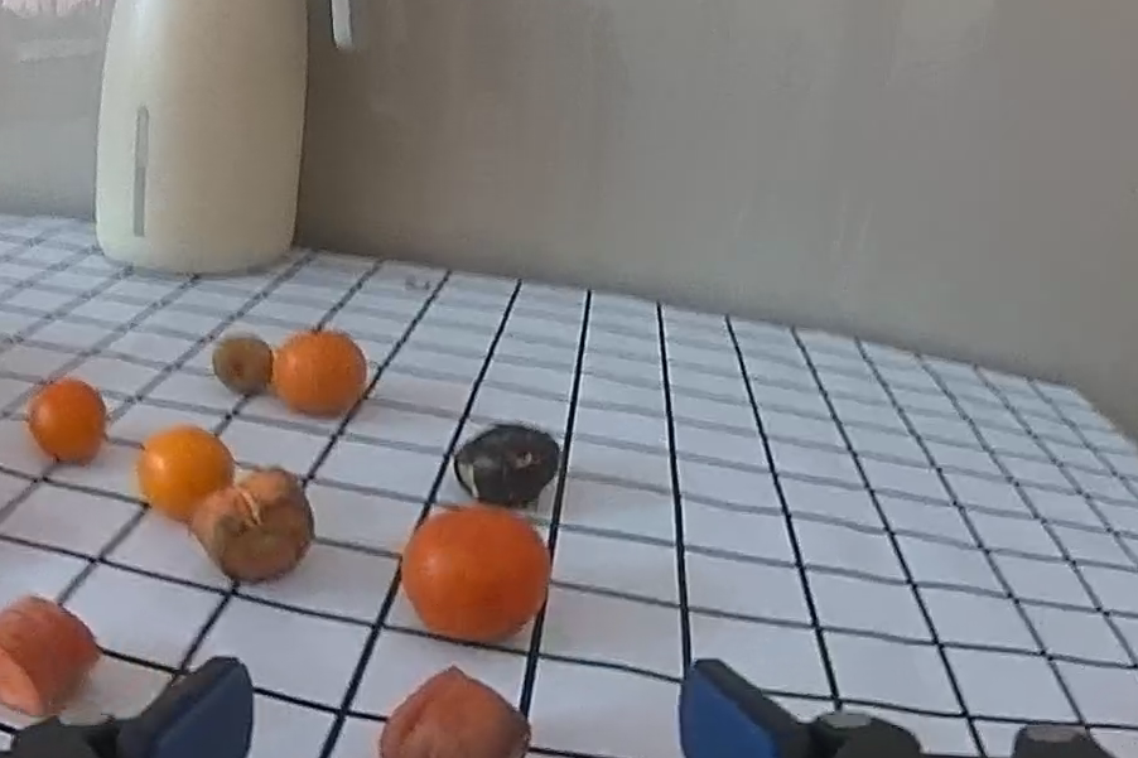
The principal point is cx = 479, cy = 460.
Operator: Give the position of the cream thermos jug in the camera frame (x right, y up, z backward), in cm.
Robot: (-15.9, 22.9, -50.8)
